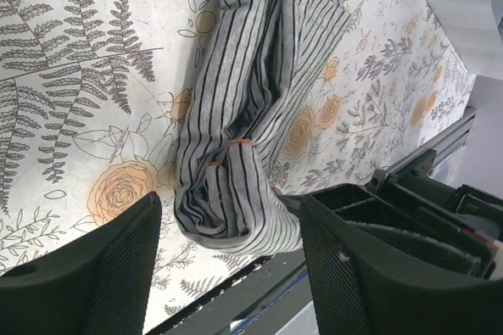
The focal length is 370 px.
the striped cloth at column 283, row 19 left or right of hand: right
depth at the striped cloth at column 283, row 19 (centimeters): 19.3
